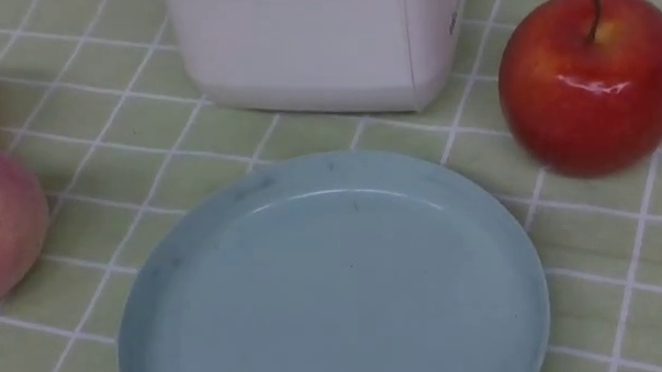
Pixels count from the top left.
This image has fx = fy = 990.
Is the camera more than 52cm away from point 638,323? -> Nope.
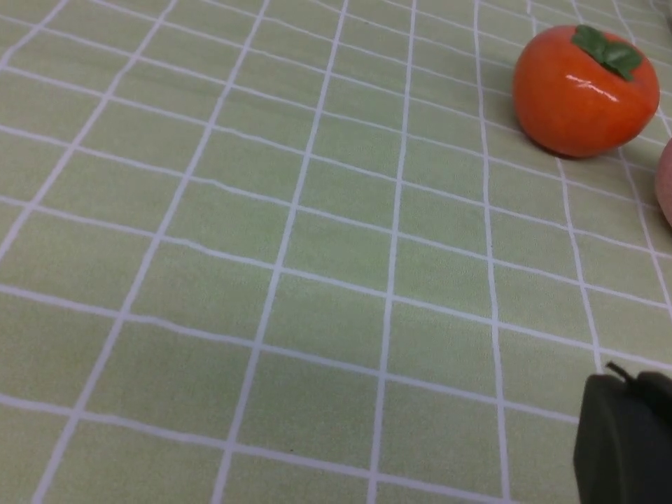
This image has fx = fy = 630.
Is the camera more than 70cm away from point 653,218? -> Nope.
